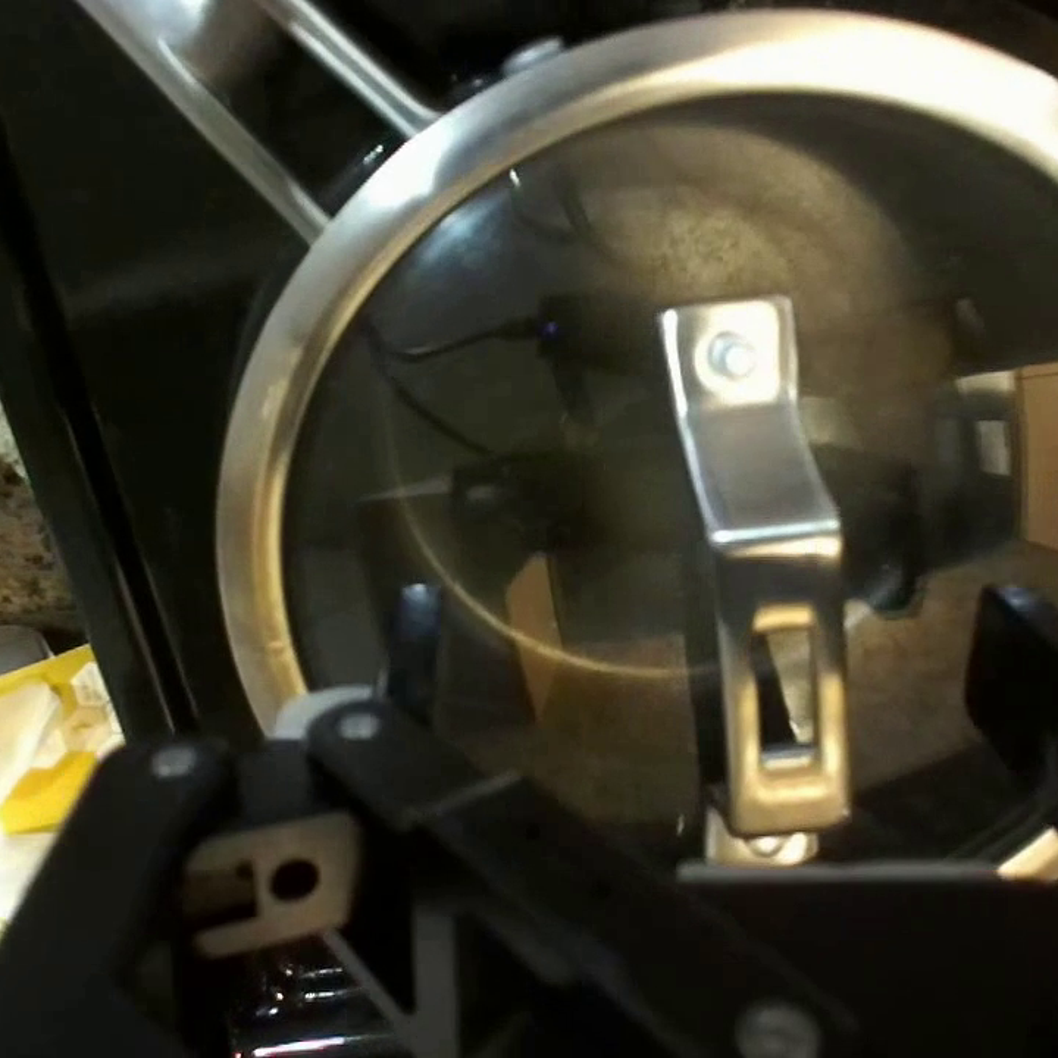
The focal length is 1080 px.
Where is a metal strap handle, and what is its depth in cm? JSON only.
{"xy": [769, 512], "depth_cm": 14.9}
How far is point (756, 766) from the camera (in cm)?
15.6
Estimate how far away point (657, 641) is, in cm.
30.2
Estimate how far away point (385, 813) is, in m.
0.10
